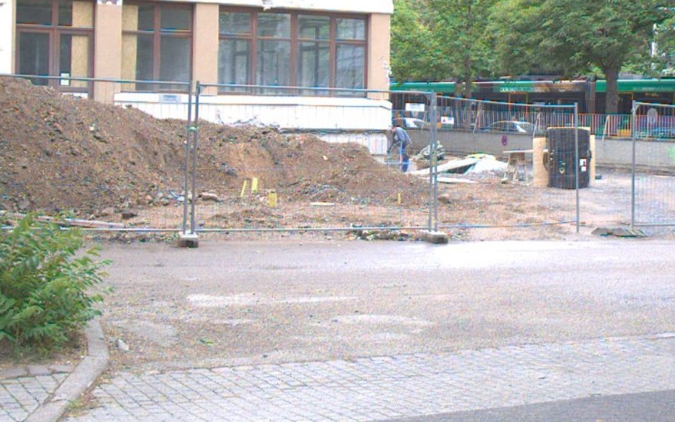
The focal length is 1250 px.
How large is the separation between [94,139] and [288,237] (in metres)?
6.52

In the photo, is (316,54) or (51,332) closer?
(51,332)

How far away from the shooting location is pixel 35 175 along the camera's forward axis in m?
20.4

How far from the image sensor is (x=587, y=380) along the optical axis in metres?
7.68

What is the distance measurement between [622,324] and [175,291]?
4174 mm

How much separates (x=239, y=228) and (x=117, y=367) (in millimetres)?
8671

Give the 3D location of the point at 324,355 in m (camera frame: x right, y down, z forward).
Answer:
(-0.08, 0.93, 8.60)

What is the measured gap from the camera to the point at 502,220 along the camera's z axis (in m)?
20.4

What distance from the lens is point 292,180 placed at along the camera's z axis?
2579 cm

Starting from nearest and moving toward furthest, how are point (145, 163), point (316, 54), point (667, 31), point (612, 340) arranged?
1. point (612, 340)
2. point (145, 163)
3. point (316, 54)
4. point (667, 31)

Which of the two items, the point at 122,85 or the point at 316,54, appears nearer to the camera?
the point at 122,85

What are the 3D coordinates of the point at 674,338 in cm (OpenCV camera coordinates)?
(261, 94, 965)

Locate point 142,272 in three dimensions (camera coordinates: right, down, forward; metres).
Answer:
(-2.04, 0.60, 13.39)

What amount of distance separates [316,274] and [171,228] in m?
3.53

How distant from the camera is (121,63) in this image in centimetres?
3549

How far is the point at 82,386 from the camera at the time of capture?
7.16m

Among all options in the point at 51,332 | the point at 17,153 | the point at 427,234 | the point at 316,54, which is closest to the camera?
the point at 51,332

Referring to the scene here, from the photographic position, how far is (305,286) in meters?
12.3

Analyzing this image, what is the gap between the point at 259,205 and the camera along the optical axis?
73.9ft

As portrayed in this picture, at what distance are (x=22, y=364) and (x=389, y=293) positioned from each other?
4.84m

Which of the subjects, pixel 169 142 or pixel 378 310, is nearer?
pixel 378 310

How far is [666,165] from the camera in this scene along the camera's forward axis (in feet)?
134

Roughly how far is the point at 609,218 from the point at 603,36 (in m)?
25.0
